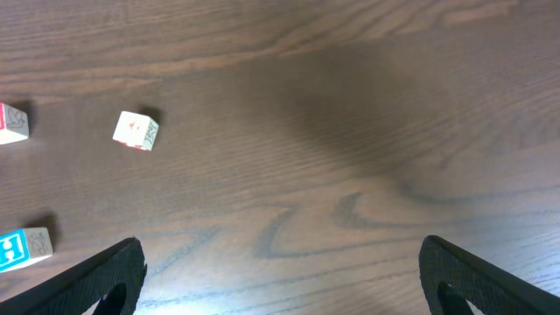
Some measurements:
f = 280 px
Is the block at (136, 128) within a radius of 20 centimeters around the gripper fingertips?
no
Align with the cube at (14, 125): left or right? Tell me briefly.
Left!
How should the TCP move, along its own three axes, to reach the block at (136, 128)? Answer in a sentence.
Move 14.3 centimeters to the left, 2.1 centimeters down and 19.8 centimeters forward.
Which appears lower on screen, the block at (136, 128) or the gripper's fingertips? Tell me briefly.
The gripper's fingertips are lower in the shot.
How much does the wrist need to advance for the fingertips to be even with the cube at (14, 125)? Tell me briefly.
19.9 centimeters along the approach axis.
